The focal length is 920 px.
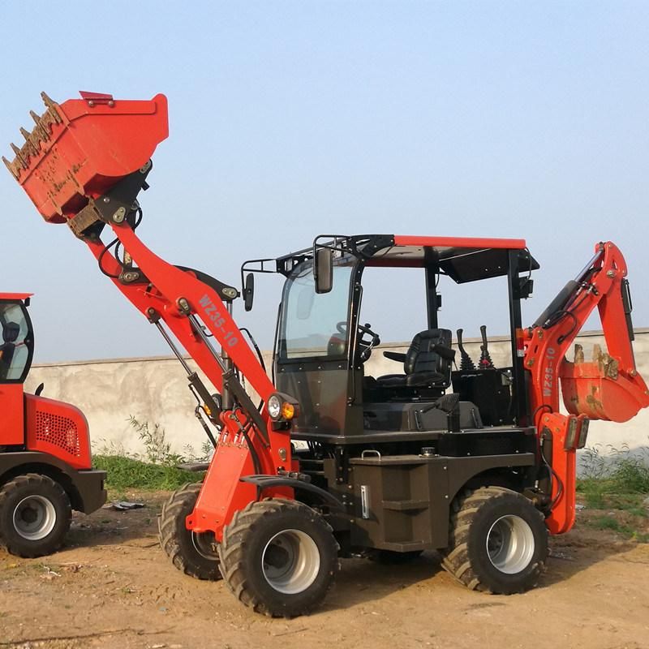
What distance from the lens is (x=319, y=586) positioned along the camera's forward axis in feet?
21.3

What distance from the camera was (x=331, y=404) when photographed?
7.21 m

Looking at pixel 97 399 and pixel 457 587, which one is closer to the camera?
pixel 457 587

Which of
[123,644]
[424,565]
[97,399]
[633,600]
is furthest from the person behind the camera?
[97,399]

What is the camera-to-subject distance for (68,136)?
22.4 feet

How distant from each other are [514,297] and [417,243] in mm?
1180

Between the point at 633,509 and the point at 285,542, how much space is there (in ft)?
18.9

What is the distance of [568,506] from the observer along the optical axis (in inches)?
306

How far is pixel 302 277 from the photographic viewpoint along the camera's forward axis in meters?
7.92

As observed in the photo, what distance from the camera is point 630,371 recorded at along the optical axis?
8398 millimetres

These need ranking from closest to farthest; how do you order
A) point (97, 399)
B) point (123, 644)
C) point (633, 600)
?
point (123, 644) < point (633, 600) < point (97, 399)

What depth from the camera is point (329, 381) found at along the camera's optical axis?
726 cm

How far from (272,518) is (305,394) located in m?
1.41

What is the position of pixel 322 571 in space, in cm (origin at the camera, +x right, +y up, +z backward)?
(-1, -176, -653)

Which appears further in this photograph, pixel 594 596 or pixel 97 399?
pixel 97 399

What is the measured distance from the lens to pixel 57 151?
6980mm

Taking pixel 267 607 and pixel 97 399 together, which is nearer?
pixel 267 607

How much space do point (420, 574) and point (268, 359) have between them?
21.5 ft

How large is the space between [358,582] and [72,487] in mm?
3267

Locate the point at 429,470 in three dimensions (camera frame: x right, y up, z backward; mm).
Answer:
(805, -1116, -7031)

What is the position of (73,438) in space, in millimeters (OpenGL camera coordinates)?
(-2537, -1152, -9273)

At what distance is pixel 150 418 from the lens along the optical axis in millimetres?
15977

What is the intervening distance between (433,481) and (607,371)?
2163mm
